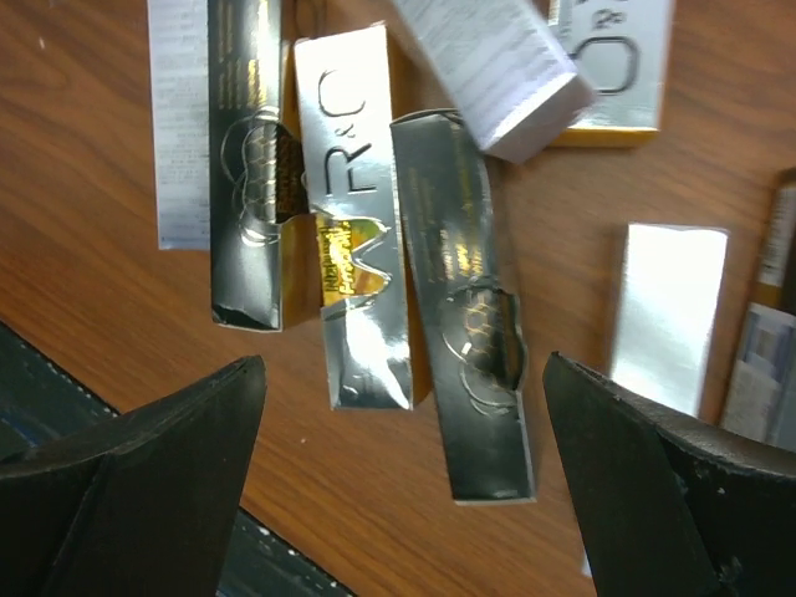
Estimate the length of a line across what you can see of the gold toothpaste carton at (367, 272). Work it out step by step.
Actual size ≈ 18.2 cm
Opposite edges: (346, 34), (379, 408)
Apparent size = √((379 − 346)² + (408 − 34)²) = 375 px
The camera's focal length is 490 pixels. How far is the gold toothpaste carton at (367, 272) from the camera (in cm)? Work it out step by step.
Distance from the camera = focal length × actual size ÷ apparent size = 490 × 18.2 ÷ 375 = 23.8 cm
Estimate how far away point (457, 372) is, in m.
0.232
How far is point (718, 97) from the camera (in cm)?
23.0
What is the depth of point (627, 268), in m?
0.211
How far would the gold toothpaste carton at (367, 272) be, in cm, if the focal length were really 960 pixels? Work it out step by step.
Distance from the camera = focal length × actual size ÷ apparent size = 960 × 18.2 ÷ 375 = 46.6 cm
